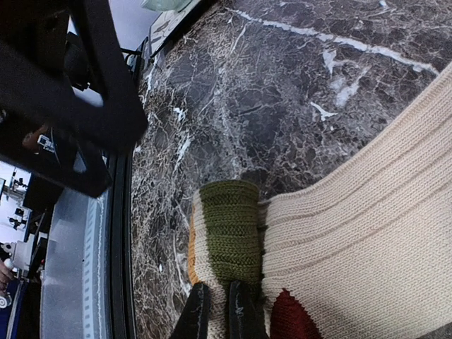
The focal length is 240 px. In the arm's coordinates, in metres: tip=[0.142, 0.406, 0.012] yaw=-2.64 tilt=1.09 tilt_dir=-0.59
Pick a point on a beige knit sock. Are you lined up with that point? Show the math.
Beige knit sock: pixel (358, 243)
Spot straight below the gripper: (220, 292)
Error right in the image ≈ 0.056 m
Error up in the image ≈ 0.015 m
Image right, in the arm's axes = (cos(yaw), sin(yaw)) = (cos(-2.64), sin(-2.64)) = (-0.877, -0.481)
Image up, in the arm's axes = (-sin(yaw), cos(yaw)) = (0.481, -0.877)
Move = error right × image right + error up × image up = 0.056 × (-0.877, -0.481) + 0.015 × (0.481, -0.877) = (-0.042, -0.040) m
Target = tip + move = (0.142, 0.406) + (-0.042, -0.040) = (0.100, 0.366) m
Length of the move = √((-0.042)² + (-0.040)²) = 0.058 m
Lined up (within 0.02 m)? 0.058 ≥ 0.02, so no
